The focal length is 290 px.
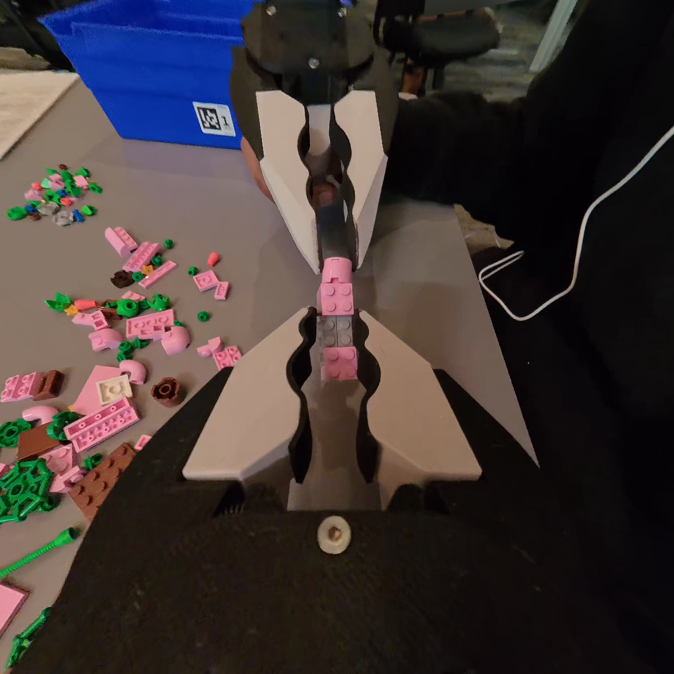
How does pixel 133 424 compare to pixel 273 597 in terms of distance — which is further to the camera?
pixel 133 424

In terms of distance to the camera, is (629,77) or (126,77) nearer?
(629,77)

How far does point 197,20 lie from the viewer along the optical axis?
40.5cm

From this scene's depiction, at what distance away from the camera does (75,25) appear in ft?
0.893

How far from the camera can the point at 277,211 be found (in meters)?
0.294

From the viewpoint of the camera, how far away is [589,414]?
0.163 metres

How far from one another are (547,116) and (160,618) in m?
0.367

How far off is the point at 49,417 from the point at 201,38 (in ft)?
1.117

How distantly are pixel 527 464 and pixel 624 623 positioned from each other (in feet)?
0.484

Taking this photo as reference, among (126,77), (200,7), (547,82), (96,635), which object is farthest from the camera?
(200,7)

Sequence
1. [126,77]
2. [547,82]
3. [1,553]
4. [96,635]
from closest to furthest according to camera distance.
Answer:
[96,635], [1,553], [547,82], [126,77]

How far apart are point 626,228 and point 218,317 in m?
0.260

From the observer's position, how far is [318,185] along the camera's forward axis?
216 mm

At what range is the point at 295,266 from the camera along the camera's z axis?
252 millimetres

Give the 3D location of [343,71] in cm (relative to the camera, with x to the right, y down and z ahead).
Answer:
(0.4, -14.8, 16.1)

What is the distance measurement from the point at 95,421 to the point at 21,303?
0.439ft

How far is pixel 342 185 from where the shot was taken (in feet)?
0.521

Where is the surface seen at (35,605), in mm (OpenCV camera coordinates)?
(-135, 120, 128)

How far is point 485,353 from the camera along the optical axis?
209mm

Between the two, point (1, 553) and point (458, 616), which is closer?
point (458, 616)

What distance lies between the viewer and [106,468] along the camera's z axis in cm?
15.6

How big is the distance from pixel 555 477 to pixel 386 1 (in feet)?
7.122

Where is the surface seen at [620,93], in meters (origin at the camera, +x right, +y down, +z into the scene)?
(0.191, -0.165, 0.194)
